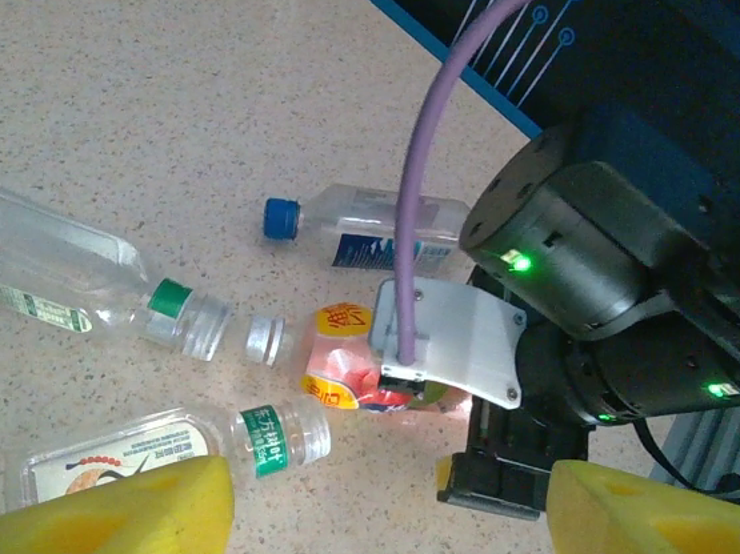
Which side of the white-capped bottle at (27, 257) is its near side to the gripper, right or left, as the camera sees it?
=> right
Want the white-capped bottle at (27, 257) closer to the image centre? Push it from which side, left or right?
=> left
